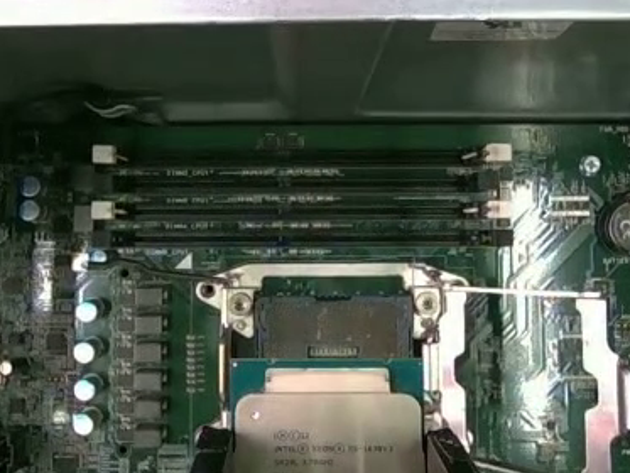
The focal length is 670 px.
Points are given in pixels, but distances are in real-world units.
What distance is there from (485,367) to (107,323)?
144mm

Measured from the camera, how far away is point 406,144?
255 millimetres

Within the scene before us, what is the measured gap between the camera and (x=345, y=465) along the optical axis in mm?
150

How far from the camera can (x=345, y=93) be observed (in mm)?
213

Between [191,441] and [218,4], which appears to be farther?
[191,441]

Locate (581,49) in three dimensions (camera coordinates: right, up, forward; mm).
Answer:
(67, 47, 167)

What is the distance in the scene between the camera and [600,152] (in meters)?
0.259

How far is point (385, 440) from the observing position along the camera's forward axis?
15.0cm

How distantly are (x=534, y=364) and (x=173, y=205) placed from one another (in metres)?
0.149

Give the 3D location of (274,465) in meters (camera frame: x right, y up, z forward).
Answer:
(-0.009, -0.050, 0.150)

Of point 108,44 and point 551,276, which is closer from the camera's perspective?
point 108,44

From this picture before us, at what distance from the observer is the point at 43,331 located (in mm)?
254

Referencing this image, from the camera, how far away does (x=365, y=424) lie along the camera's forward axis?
0.494 feet

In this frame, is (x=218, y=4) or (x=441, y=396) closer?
(x=218, y=4)

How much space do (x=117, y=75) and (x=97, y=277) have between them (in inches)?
3.58

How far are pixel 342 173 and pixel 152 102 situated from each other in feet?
0.246

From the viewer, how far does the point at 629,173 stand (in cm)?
25.9
